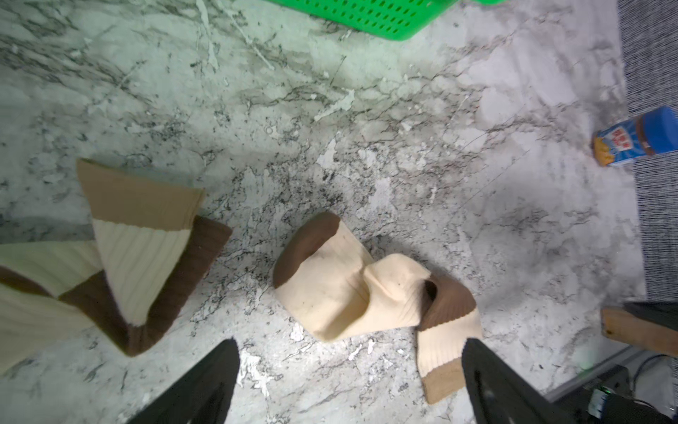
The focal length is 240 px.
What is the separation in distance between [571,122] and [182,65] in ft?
1.624

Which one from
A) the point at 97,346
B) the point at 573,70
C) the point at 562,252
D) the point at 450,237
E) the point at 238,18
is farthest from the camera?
the point at 573,70

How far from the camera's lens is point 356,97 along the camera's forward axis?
210 millimetres

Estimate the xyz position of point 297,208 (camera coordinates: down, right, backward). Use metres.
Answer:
(-0.005, -0.037, -0.183)

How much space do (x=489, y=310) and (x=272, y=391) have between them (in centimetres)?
23.1

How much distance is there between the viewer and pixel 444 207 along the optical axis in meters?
0.245

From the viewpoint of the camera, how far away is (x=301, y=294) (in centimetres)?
16.5

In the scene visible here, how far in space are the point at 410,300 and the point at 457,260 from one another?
0.260 ft

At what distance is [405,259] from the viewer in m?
0.199

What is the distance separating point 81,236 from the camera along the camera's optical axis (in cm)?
13.2

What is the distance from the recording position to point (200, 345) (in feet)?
0.500

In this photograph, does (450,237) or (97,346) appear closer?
(97,346)

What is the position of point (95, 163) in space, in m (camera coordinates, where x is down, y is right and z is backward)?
(-0.027, -0.137, -0.129)

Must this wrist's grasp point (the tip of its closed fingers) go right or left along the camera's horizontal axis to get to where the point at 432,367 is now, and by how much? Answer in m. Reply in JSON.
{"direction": "right", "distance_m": 0.080}

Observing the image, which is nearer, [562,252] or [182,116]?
[182,116]

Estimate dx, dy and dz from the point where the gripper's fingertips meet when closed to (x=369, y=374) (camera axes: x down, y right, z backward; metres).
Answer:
(0.074, 0.019, -0.104)

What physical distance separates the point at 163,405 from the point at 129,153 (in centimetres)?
14.2

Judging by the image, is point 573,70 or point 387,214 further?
point 573,70

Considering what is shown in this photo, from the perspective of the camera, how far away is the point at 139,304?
0.112 metres

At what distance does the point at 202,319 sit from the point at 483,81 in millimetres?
357

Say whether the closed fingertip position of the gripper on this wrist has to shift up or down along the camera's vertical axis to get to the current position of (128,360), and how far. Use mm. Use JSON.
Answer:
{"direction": "down", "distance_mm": 28}

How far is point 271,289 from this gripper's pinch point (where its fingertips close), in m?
0.094

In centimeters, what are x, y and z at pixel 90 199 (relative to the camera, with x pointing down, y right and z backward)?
(-0.9, -13.6, -12.6)

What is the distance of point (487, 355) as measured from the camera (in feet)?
0.263

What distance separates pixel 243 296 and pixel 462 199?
22.8cm

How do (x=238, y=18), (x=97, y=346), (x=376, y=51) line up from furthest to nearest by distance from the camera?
(x=376, y=51) > (x=238, y=18) > (x=97, y=346)

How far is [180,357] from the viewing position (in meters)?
0.148
